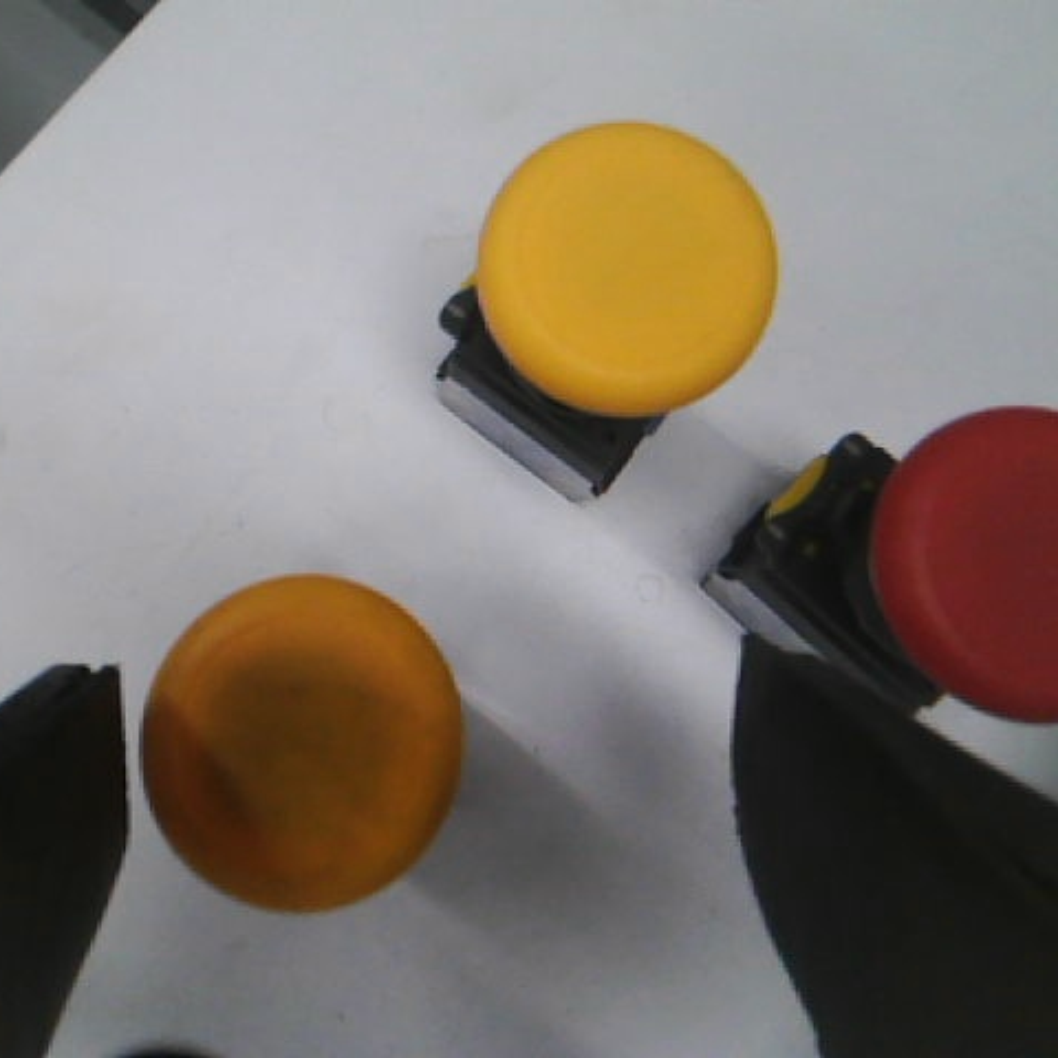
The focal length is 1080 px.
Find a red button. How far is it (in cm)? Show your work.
Position in the image: (1001, 534)
Endpoints: (1000, 408), (1000, 713)
Span in the image = 713 − 408 = 305 px
True span ≈ 3.8 cm
Distance = focal length × true span / span in the image = 1080 × 3.8 / 305 = 13.5 cm
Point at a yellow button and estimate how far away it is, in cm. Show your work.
Position in the image: (629, 254)
Endpoints: (479, 270), (776, 270)
Span in the image = 776 − 479 = 297 px
True span ≈ 3.8 cm
Distance = focal length × true span / span in the image = 1080 × 3.8 / 297 = 13.8 cm
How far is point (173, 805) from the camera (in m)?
0.12
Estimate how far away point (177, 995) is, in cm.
19.4
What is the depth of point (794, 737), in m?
0.11
